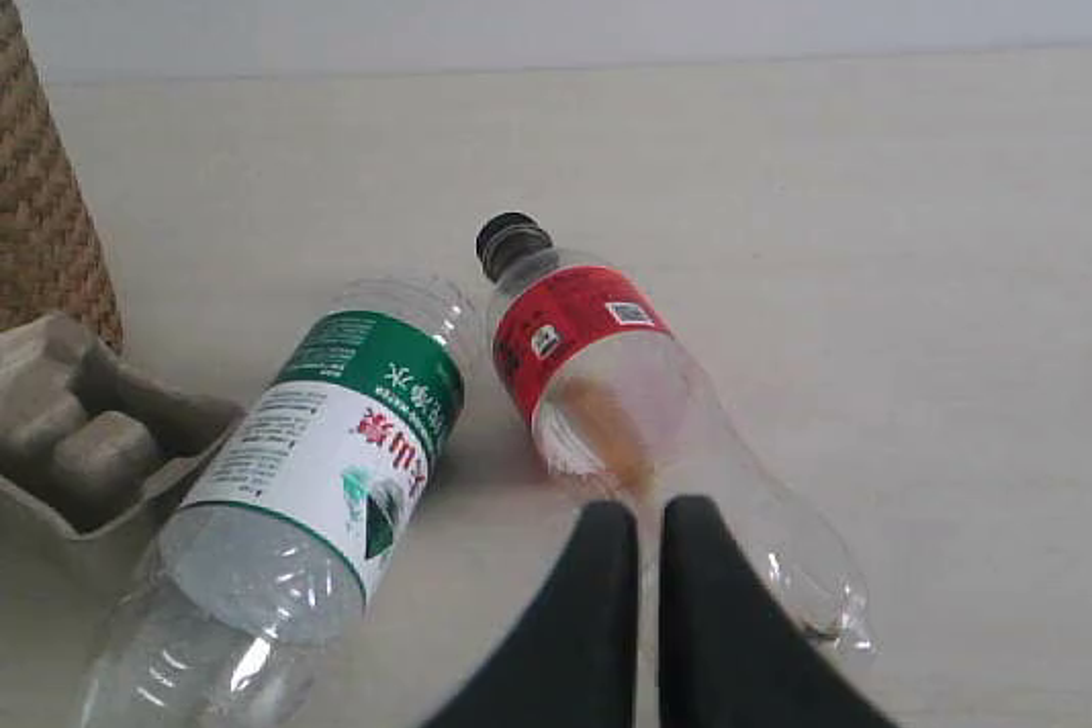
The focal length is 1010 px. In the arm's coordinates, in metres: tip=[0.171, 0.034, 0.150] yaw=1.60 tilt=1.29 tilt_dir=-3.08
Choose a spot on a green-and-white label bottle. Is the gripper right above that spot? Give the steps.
Green-and-white label bottle: pixel (307, 489)
Going straight down, the gripper lands: below the picture
Error right in the picture ≈ -0.110 m
Error up in the picture ≈ 0.128 m
Picture right, in the arm's axes = (cos(yaw), sin(yaw)) = (cos(1.60), sin(1.60)) = (-0.029, 1.000)
Picture up, in the arm's axes = (-sin(yaw), cos(yaw)) = (-1.000, -0.029)
Move = error right × picture right + error up × picture up = -0.110 × (-0.029, 1.000) + 0.128 × (-1.000, -0.029) = (-0.125, -0.114) m
Target = tip + move = (0.171, 0.034) + (-0.125, -0.114) = (0.046, -0.080) m
Distance to move = √((-0.125)² + (-0.114)²) = 0.169 m
Lined up (within 0.02 m)? 0.169 ≥ 0.02, so no
